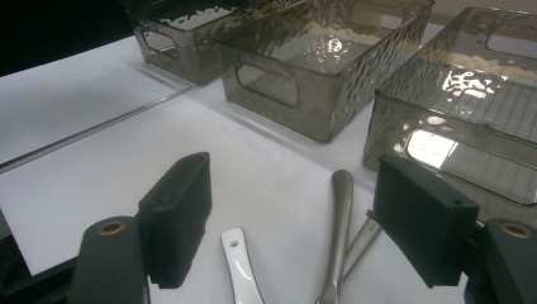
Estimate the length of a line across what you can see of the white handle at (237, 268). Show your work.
Actual span: about 1.3 cm
Opposite edges: (230, 270), (249, 265)
Span in the image = sqrt((249 - 230)^2 + (270 - 265)^2) = 20 px
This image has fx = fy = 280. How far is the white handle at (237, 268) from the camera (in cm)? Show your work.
Distance from the camera = focal length * actual span / span in the image = 280 * 1.3 / 20 = 18.2 cm
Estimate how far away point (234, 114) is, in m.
0.326
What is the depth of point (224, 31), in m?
0.362
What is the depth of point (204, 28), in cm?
33.7
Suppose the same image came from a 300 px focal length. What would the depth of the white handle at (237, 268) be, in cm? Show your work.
Distance from the camera = focal length * actual span / span in the image = 300 * 1.3 / 20 = 19.5 cm
